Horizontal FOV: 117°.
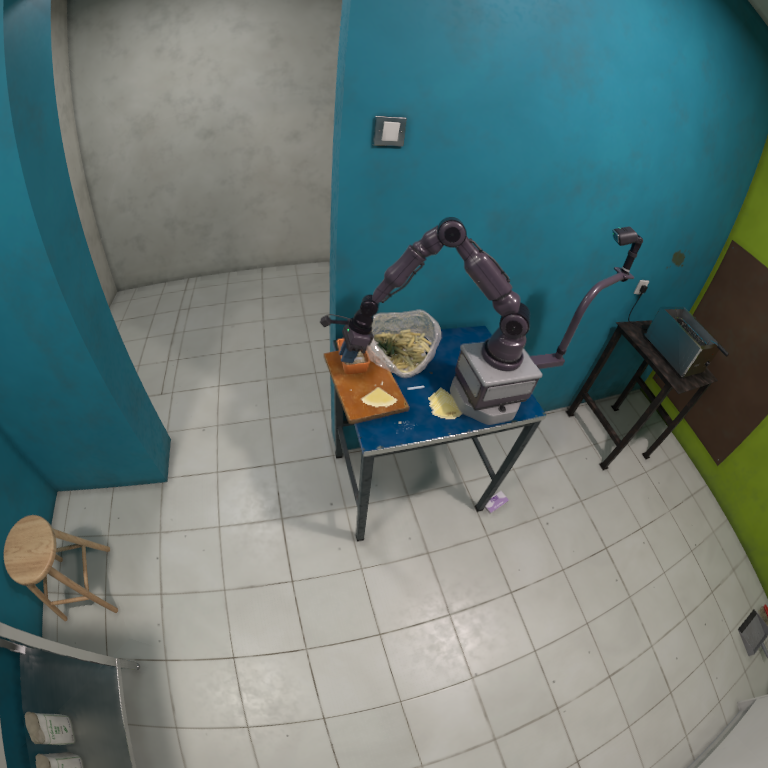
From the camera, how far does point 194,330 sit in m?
2.442

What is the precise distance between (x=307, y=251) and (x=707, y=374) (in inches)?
121.98

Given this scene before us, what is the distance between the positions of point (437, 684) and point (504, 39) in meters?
2.177

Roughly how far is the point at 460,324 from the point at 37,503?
221.0 cm

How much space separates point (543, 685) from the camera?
111.1 cm

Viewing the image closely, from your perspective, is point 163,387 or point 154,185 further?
point 154,185

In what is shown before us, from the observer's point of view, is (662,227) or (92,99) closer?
(662,227)

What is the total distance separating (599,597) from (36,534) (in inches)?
95.52

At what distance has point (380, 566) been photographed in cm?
148.3

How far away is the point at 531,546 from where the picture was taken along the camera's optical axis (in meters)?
1.580

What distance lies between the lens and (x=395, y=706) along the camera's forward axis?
41.79 inches

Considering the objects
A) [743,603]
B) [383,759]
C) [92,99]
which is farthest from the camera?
[92,99]

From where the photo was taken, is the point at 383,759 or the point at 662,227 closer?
the point at 383,759

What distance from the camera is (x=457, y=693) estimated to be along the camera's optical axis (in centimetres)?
110.5

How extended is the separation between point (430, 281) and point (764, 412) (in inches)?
84.55

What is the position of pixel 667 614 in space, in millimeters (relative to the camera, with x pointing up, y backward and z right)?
(-1179, -1279, 1450)

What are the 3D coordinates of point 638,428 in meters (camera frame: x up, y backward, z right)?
(-0.231, -1.637, 1.321)

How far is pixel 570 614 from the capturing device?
52.59 inches

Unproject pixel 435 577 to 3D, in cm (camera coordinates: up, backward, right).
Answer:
(-83.2, -146.3, 22.1)

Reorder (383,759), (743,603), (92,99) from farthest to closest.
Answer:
(92,99), (743,603), (383,759)

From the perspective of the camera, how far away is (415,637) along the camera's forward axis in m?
1.272

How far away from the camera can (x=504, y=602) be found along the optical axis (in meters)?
1.388

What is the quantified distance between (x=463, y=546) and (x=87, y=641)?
1.791 m
